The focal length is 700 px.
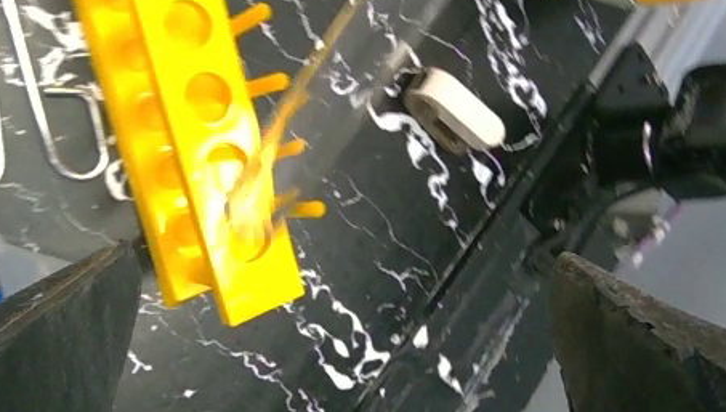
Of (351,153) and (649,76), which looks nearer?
(351,153)

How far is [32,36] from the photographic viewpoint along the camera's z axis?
13.29 inches

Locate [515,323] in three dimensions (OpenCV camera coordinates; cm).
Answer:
(11.3, 8.7, 52.4)

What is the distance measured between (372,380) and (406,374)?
28 mm

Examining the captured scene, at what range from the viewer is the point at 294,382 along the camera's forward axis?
1.389ft

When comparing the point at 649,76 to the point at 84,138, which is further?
the point at 649,76

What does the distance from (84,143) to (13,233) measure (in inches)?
2.20

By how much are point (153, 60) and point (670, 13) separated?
0.52 meters

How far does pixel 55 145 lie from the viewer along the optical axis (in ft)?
1.13

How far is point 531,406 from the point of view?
535mm

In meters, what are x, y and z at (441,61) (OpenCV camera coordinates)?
(0.055, -0.101, 0.484)

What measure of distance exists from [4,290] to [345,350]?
20.6 centimetres

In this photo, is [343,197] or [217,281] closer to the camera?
[217,281]

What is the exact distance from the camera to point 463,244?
0.50 metres

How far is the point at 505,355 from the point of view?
1.704 ft

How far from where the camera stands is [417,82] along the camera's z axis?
1.492 feet

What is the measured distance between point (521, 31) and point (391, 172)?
0.541 feet

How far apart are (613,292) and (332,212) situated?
0.33 meters

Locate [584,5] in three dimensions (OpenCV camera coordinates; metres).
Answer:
(0.182, -0.165, 0.567)

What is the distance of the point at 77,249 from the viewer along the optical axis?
0.35 metres

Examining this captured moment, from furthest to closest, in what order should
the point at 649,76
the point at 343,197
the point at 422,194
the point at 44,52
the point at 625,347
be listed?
the point at 649,76, the point at 422,194, the point at 343,197, the point at 44,52, the point at 625,347

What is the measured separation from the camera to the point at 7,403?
0.09 m

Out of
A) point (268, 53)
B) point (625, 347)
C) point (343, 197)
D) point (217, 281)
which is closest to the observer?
point (625, 347)
